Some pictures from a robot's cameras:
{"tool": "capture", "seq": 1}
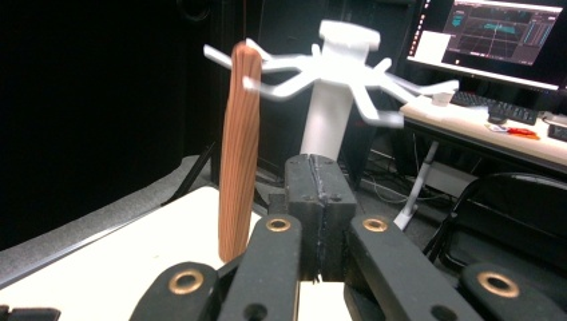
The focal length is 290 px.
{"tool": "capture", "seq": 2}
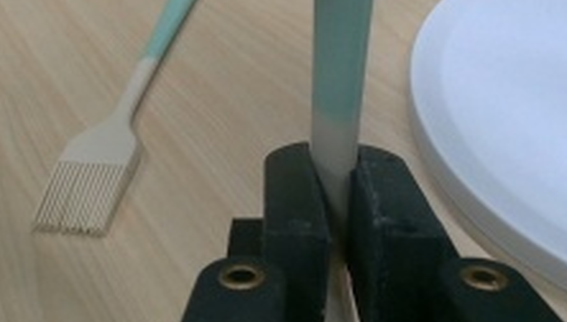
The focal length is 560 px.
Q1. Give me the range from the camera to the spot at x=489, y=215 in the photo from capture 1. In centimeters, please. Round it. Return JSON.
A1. {"estimate_cm": 107}

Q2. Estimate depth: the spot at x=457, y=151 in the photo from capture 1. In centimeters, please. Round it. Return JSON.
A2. {"estimate_cm": 183}

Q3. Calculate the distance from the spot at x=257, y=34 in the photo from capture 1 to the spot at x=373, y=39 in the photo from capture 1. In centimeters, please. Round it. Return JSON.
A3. {"estimate_cm": 149}

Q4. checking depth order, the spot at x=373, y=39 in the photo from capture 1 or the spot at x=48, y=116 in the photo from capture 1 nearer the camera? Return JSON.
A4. {"estimate": "spot at x=373, y=39 in the photo from capture 1"}

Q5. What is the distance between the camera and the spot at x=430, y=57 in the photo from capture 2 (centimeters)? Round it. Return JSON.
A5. {"estimate_cm": 24}

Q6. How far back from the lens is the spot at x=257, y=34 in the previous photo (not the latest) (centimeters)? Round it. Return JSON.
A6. {"estimate_cm": 147}

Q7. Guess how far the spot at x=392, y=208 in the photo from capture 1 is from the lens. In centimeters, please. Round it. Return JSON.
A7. {"estimate_cm": 182}

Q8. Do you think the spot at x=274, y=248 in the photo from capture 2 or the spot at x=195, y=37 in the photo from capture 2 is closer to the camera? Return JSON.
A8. {"estimate": "spot at x=274, y=248 in the photo from capture 2"}

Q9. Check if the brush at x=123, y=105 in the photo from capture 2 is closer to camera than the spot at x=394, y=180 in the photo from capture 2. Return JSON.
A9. {"estimate": false}

